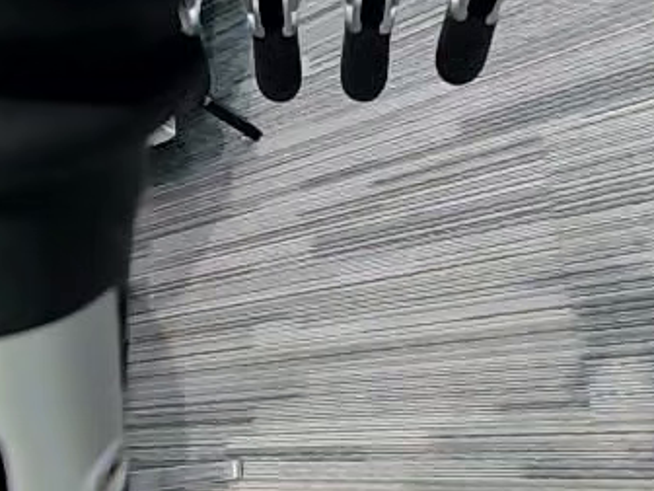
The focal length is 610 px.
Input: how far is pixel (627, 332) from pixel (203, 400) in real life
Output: roughly 51.0 cm
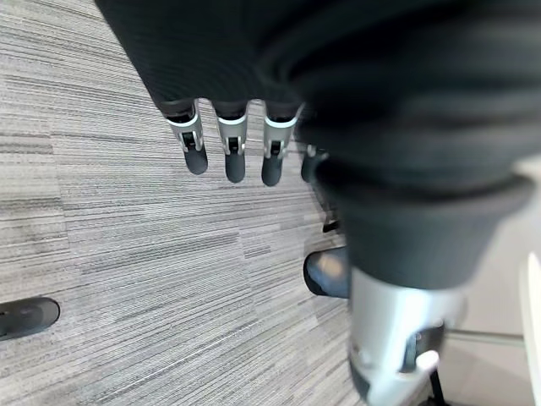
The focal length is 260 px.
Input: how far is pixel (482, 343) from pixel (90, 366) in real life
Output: roughly 166.3 cm
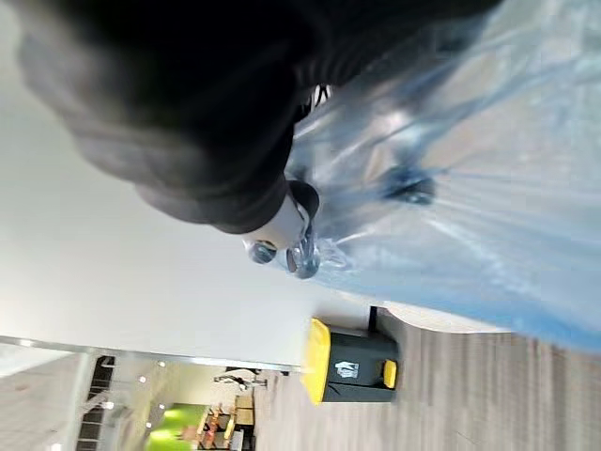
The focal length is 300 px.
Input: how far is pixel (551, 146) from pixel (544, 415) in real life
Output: roughly 91.4 cm
